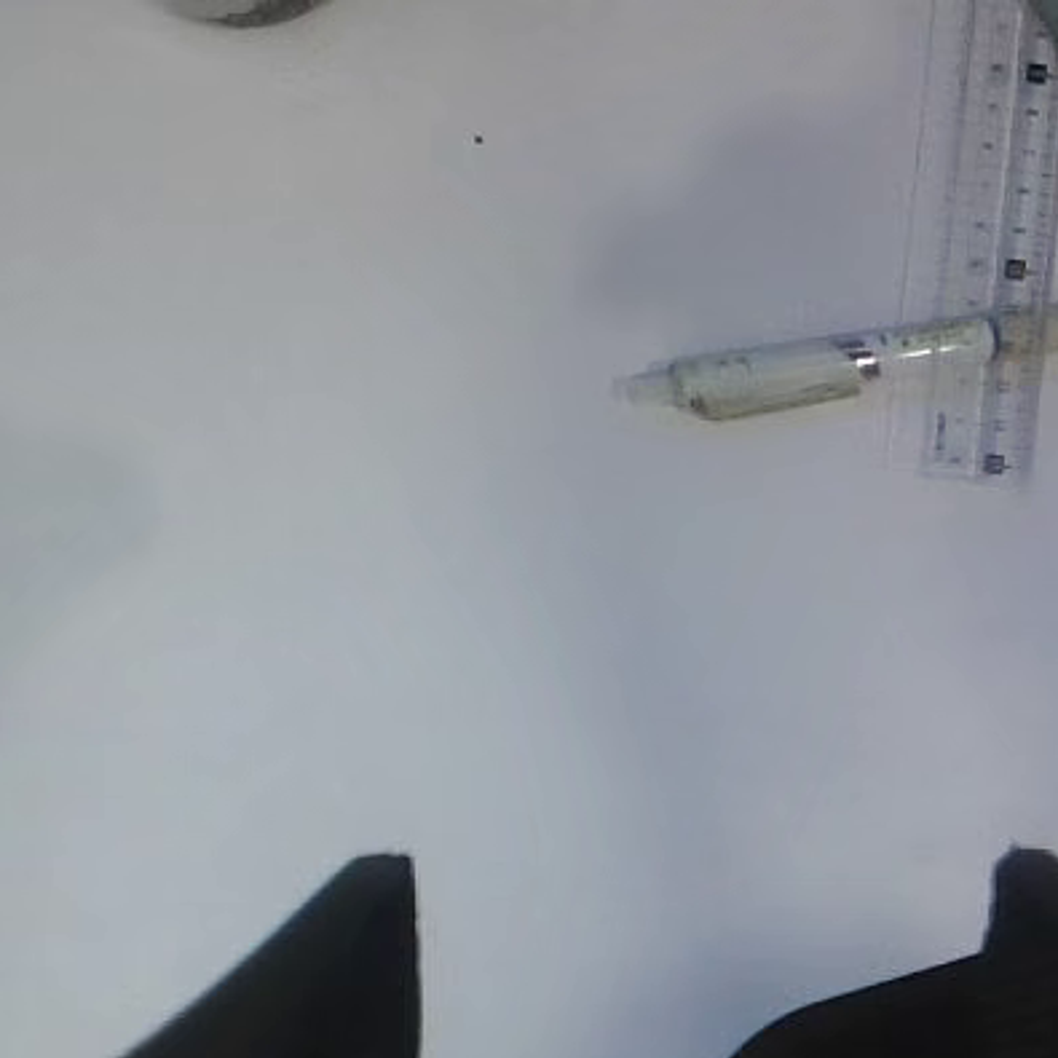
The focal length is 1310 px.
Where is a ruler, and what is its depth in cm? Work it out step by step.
Pixel: (1003, 73)
Opposite edges: (908, 230), (1054, 246)
Size in the image = sqrt((1054 - 908)**2 + (246 - 230)**2) = 147 px
Real size ~ 4.0 cm
Distance from the camera = focal length * real size / size in the image = 1310 * 4.0 / 147 = 35.6 cm
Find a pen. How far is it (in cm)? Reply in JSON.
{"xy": [804, 373], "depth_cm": 33.3}
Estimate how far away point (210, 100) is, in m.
0.31
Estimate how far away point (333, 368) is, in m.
0.32
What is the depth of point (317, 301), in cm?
31.8
